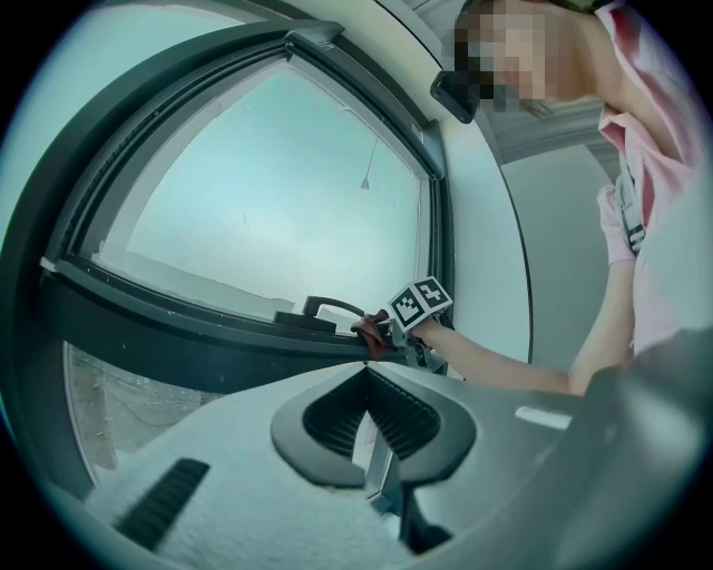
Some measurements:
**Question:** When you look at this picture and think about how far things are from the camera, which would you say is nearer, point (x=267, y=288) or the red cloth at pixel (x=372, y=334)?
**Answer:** Should be point (x=267, y=288).

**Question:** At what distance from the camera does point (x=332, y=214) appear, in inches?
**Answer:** Estimated at 15.0 inches.

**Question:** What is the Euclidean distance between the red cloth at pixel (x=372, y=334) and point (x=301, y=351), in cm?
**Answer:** I get 15.8 centimetres.

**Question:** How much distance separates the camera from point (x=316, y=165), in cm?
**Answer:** Its depth is about 35.9 centimetres.

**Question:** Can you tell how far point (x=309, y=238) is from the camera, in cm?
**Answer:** I'd say 33.8 centimetres.

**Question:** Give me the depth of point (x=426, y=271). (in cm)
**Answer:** Approximately 58.4 centimetres.

